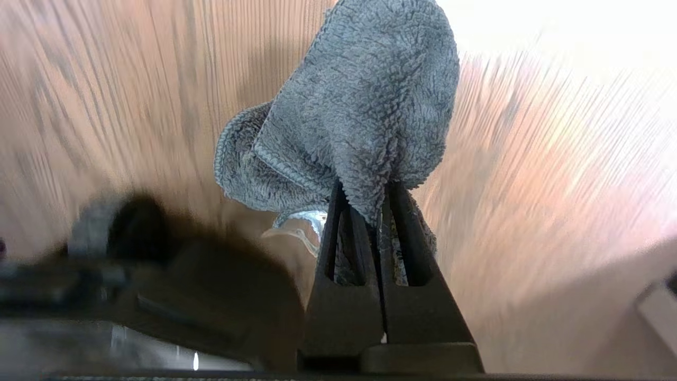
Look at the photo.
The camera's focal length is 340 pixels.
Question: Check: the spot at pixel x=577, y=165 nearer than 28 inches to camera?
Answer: yes

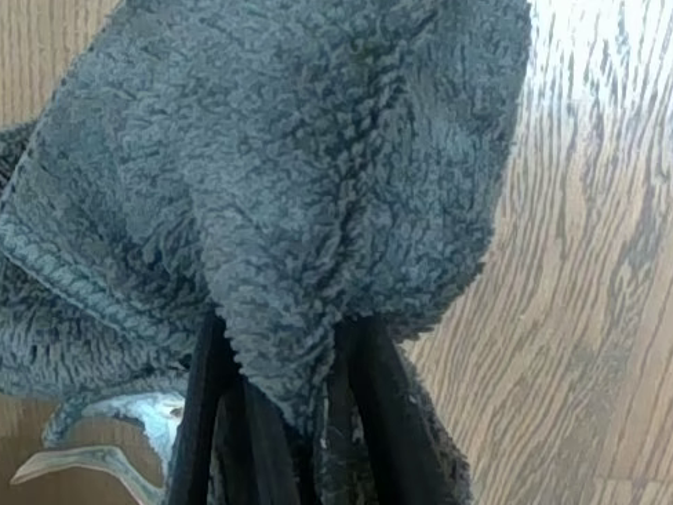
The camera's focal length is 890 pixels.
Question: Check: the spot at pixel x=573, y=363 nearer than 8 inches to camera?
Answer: no

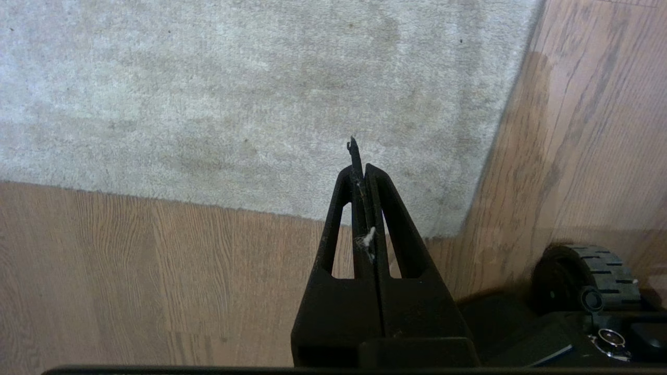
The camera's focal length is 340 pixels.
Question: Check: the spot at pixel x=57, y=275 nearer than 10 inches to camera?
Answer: no

